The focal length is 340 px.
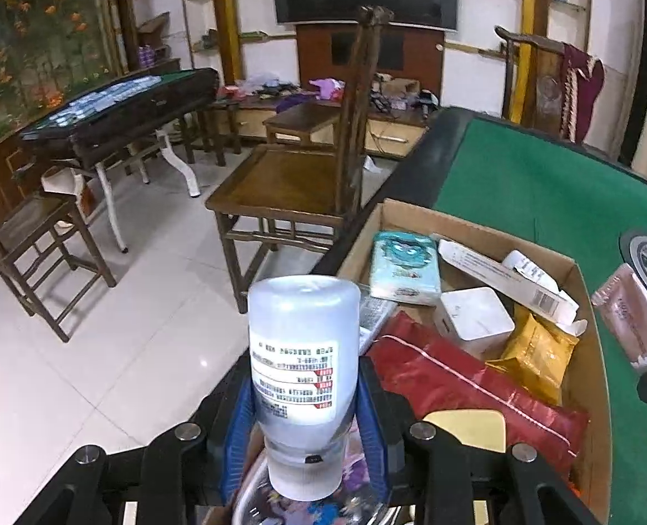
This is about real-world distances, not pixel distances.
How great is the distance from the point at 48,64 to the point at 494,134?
2955 mm

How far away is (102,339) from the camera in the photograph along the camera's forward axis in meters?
1.158

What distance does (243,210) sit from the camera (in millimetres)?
929

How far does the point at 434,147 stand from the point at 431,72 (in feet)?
6.212

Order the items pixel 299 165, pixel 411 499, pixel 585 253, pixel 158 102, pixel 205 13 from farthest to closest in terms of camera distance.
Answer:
pixel 205 13
pixel 158 102
pixel 299 165
pixel 585 253
pixel 411 499

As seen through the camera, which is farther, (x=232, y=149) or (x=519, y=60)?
(x=232, y=149)

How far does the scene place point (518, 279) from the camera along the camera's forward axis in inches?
8.97

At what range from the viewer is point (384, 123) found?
1.960 metres

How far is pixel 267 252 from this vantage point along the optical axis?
1.472 m

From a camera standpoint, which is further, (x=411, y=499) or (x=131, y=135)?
(x=131, y=135)

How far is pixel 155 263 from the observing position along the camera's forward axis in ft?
4.931

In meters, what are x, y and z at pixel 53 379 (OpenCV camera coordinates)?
(-1.076, 0.460, 0.988)

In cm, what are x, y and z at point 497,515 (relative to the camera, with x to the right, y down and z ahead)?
(4.2, 5.8, 5.6)

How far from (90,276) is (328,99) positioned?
1.848 m

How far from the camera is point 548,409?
0.528 ft

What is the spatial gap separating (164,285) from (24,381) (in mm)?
803

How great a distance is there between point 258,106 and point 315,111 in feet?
2.163

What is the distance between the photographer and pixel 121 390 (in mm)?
998

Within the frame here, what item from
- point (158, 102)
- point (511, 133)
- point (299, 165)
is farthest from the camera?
point (158, 102)

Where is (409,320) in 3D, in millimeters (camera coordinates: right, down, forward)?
(60, 40, 231)

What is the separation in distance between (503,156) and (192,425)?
24.49 inches

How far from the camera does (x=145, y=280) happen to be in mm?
1413

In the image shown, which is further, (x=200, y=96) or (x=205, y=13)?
(x=205, y=13)
